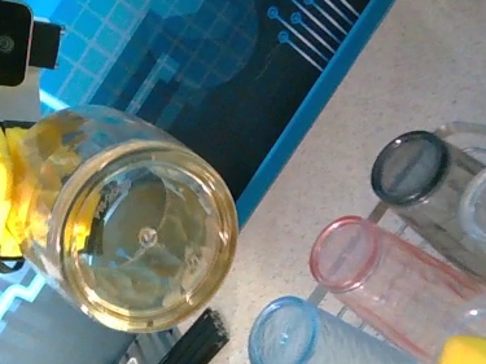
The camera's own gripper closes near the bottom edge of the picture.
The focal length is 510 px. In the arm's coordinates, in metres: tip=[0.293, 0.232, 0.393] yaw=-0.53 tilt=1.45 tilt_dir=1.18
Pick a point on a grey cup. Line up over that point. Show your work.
Grey cup: pixel (419, 170)
Spot straight below the gripper: below the image
Offset right in the image ≈ 0.013 m
Offset up in the image ≈ 0.236 m
Image right, in the arm's axes = (cos(yaw), sin(yaw)) = (cos(-0.53), sin(-0.53)) = (0.863, -0.506)
Image up, in the arm's axes = (-sin(yaw), cos(yaw)) = (0.506, 0.863)
Move = offset right · image right + offset up · image up = 0.013 · (0.863, -0.506) + 0.236 · (0.506, 0.863) = (0.131, 0.197) m
New position = tip + move = (0.293, 0.232) + (0.131, 0.197) = (0.424, 0.429) m
Length of the move = √(0.131² + 0.197²) = 0.237 m
Already lined up (within 0.02 m)? 0.237 ≥ 0.02, so no
